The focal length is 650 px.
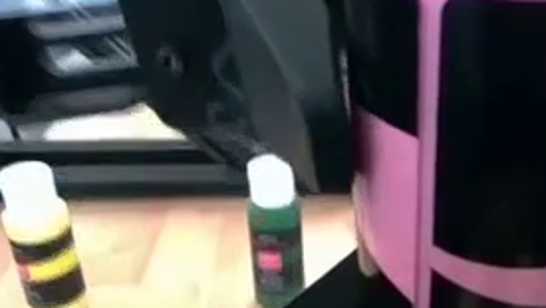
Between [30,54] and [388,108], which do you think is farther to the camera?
[30,54]

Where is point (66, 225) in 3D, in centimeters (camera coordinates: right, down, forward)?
(-11.9, 4.3, 41.9)

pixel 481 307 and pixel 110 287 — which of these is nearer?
pixel 481 307

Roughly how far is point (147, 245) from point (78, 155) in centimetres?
13.4

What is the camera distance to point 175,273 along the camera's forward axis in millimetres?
475

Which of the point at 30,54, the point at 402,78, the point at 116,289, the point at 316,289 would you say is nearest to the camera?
the point at 402,78

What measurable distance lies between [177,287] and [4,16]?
34.1cm

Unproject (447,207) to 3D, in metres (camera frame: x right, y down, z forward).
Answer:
(0.018, 0.006, 0.066)

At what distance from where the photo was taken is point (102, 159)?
1.953ft

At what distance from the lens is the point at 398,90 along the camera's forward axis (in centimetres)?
6.4

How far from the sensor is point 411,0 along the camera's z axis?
60 mm

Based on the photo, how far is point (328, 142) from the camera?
6.5 cm

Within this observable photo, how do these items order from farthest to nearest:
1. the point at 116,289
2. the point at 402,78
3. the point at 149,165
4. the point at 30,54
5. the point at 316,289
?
the point at 149,165 → the point at 116,289 → the point at 30,54 → the point at 316,289 → the point at 402,78

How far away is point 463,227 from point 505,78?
1.7cm

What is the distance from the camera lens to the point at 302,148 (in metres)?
0.069

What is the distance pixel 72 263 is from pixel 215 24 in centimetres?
33.7

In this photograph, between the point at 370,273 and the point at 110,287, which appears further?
the point at 110,287

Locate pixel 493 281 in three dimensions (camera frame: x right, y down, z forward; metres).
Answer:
(0.024, 0.014, 0.067)

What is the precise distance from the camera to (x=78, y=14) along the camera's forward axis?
0.474 feet

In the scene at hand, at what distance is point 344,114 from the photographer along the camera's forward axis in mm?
65

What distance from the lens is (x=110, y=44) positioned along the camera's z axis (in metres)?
0.152

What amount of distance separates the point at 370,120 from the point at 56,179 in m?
0.535
